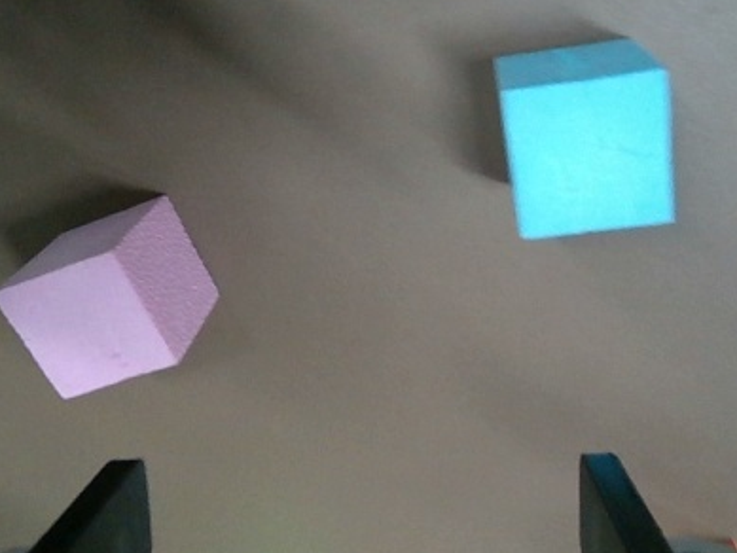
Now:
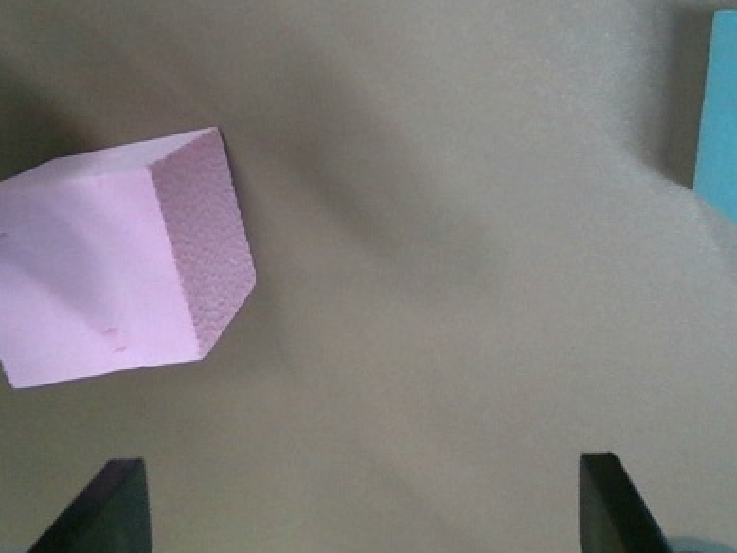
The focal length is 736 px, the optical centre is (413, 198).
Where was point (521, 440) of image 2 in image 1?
[431, 374]
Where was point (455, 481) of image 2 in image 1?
[391, 409]
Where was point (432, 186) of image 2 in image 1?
[324, 211]
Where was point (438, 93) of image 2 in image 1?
[312, 147]
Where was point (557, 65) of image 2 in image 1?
[391, 114]
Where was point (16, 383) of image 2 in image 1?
[64, 396]
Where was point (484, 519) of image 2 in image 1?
[418, 432]
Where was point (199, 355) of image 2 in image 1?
[176, 361]
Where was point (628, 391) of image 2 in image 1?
[498, 330]
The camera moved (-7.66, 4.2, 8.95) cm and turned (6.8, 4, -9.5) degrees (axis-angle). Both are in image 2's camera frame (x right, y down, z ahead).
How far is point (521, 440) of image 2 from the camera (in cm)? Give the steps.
Match in image 1: (431, 374)
Lens distortion: small
With the camera's turn undone = (431, 374) rotated by (-6.8, -4, 9.5) degrees = (342, 466)
Parallax in x = 342 - 521 = -179 px
Pixels from centre = 342 - 413 = -71 px
Depth = (focal length * move right - pixels from centre * move ahead) / parallax = (736 * (-7.66) - (-71) * 8.95) / (-179) = (-5637.76 - (-635.45)) / (-179) = -5002.31 / (-179) = 27.9 cm
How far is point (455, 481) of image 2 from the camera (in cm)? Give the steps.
Match in image 1: (391, 409)
Lens distortion: small
With the camera's turn undone = (391, 409) rotated by (-6.8, -4, 9.5) degrees = (294, 497)
Parallax in x = 294 - 455 = -161 px
Pixels from centre = 294 - 413 = -119 px
Depth = (focal length * move right - pixels from centre * move ahead) / parallax = (736 * (-7.66) - (-119) * 8.95) / (-161) = (-5637.76 - (-1065.05)) / (-161) = -4572.71 / (-161) = 28.4 cm
